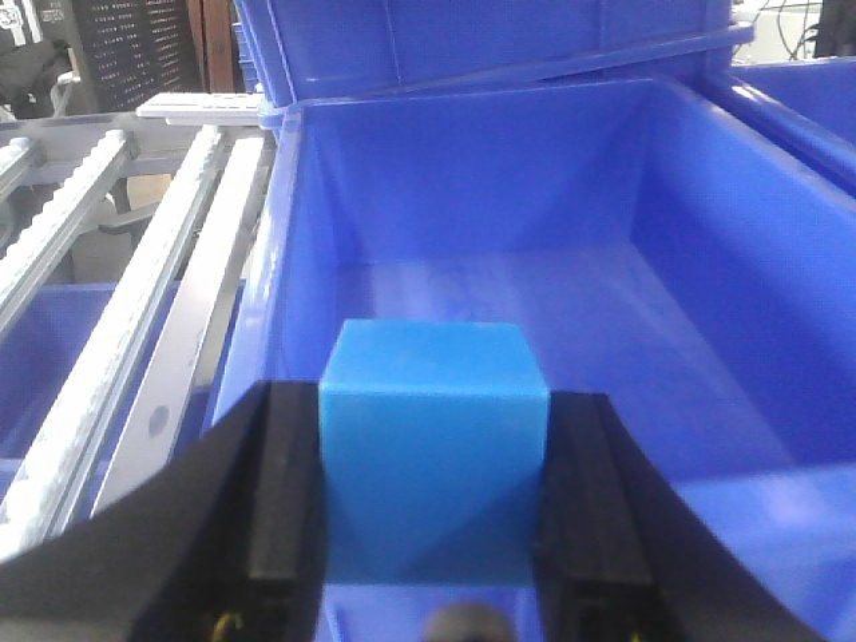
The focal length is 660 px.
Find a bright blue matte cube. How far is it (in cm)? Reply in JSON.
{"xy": [436, 401], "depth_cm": 9.7}
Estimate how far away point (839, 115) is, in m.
0.66
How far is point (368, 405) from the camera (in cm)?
9.8
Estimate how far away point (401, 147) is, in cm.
59.3
